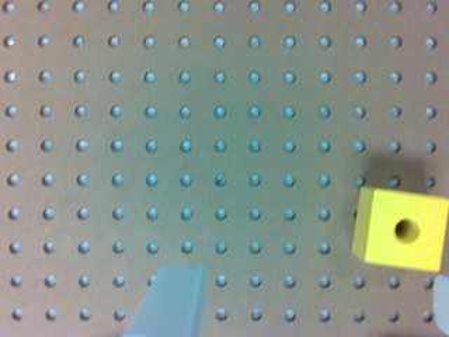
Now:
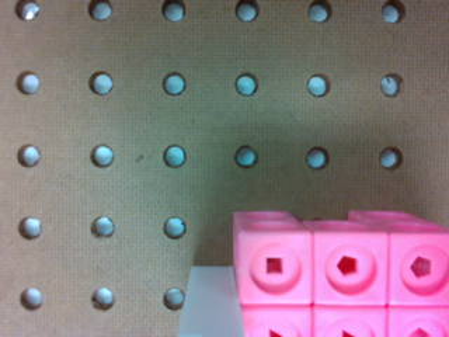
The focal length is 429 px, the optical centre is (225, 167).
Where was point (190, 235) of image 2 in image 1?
out of view
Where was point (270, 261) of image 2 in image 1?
out of view
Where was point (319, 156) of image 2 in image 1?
out of view
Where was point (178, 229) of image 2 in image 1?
out of view
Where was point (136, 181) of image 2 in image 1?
out of view
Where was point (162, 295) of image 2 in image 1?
out of view
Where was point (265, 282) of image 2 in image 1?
out of view
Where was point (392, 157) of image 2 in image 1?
out of view
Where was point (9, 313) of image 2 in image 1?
out of view
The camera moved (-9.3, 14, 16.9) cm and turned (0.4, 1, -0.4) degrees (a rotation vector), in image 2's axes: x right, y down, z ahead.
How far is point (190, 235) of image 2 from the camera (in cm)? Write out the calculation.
Match in image 1: out of view, so can't triangulate
Estimated depth ≈ 15.1 cm
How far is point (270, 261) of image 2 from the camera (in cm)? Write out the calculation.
Match in image 1: out of view, so can't triangulate
Estimated depth ≈ 11.1 cm
